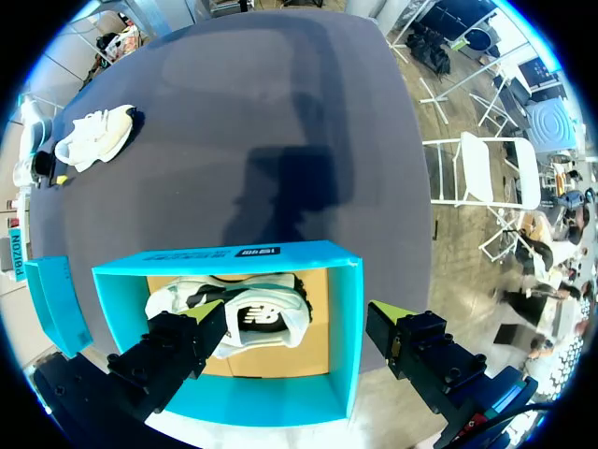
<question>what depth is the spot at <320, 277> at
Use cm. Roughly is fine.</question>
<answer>Its depth is about 33 centimeters.</answer>
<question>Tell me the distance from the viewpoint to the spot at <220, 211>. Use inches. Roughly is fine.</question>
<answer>The depth is 12 inches.</answer>
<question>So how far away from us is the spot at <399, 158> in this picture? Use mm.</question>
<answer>Roughly 335 millimeters from the viewpoint.</answer>
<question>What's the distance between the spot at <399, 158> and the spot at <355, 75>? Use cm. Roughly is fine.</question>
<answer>~21 centimeters</answer>
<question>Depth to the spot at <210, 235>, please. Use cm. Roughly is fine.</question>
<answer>That's 31 centimeters.</answer>
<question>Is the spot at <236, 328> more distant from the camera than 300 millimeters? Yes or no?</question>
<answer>No.</answer>
